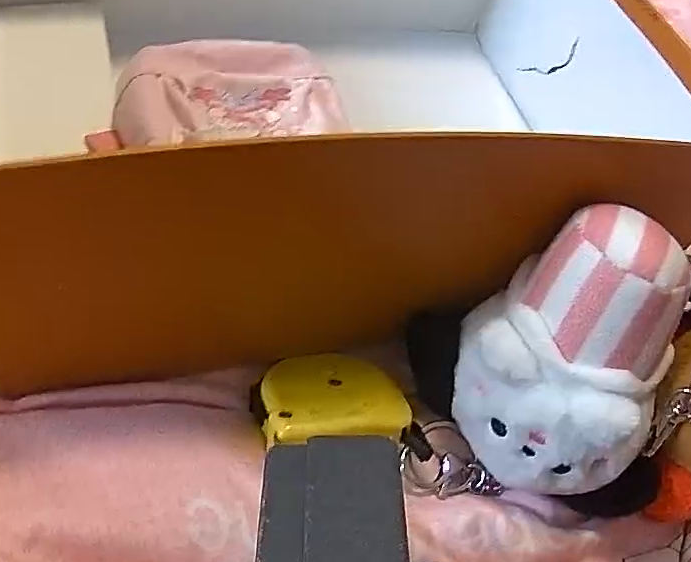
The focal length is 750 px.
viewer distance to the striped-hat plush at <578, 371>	24.5 centimetres
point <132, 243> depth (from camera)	20.4 centimetres
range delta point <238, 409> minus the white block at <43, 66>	-4.8 centimetres
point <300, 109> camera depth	29.5 centimetres
